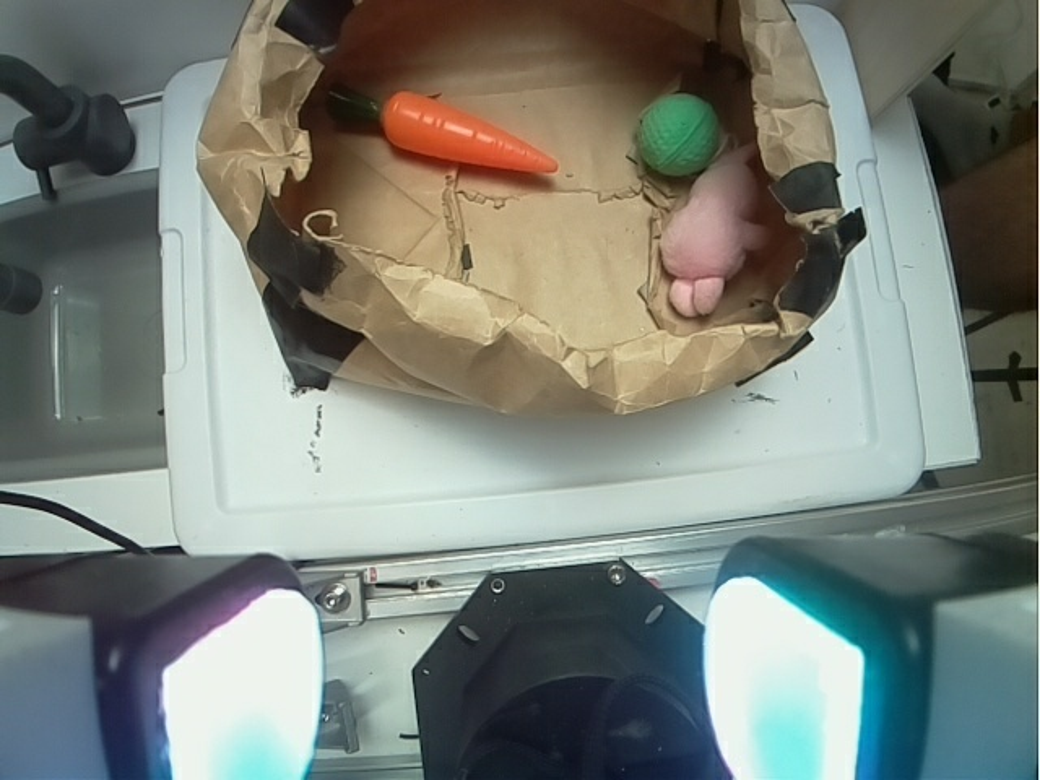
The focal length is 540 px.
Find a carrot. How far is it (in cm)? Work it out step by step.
Location: (462, 130)
Edge pixels: (327, 101), (551, 157)
Size in pixels = √((551 - 327)² + (157 - 101)²) = 231 px
Actual size ≈ 12.9 cm
Distance = focal length × actual size / size in pixels = 540 × 12.9 / 231 = 30.2 cm
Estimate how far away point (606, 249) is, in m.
0.294
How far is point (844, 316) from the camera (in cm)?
29.5
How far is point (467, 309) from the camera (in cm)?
18.7
